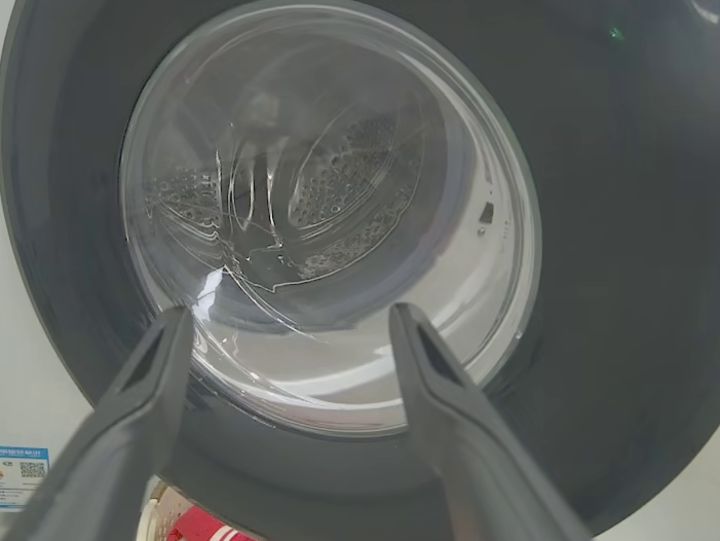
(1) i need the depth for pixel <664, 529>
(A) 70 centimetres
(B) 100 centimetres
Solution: A
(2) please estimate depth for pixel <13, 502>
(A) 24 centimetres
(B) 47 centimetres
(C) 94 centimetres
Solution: B
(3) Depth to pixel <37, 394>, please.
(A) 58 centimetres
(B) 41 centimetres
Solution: B
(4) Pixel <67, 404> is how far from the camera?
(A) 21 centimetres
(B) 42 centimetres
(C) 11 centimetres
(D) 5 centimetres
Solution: B
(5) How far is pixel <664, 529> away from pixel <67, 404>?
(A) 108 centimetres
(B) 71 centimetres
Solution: B
